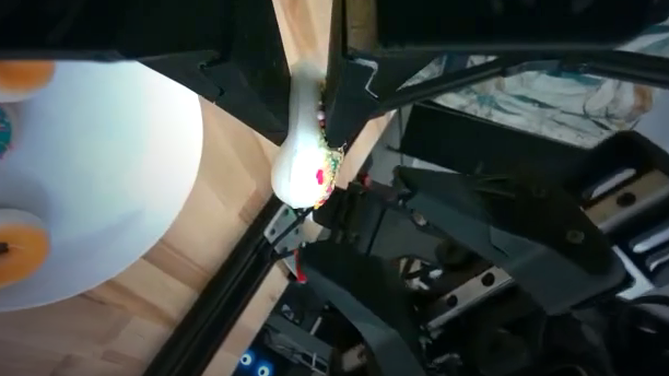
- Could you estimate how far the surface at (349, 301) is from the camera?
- I'd estimate 14.3 cm.
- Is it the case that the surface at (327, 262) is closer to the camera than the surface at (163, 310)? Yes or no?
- Yes
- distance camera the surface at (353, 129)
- Its depth is about 9.1 cm.
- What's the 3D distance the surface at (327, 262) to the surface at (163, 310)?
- Around 29.2 cm, point to point.
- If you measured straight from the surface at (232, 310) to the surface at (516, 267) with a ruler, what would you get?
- Just about 38.5 cm.
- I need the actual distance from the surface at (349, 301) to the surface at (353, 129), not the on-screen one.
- I'd say 8.0 cm.
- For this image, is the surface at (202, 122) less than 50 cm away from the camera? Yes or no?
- Yes
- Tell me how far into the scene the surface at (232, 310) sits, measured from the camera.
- The camera is 43.8 cm from the surface at (232, 310).
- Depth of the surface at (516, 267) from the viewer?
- 12.8 cm or so.
